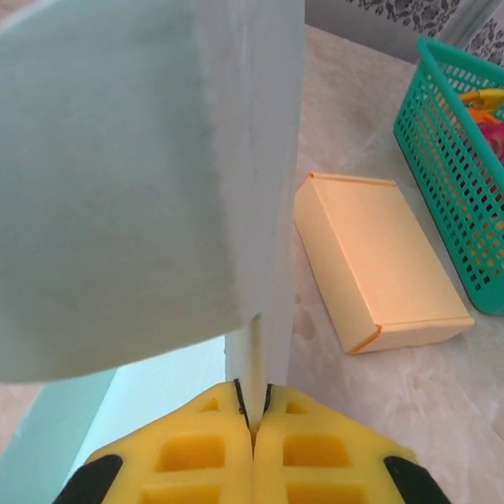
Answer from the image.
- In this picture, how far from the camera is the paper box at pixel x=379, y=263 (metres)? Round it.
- 0.32 metres
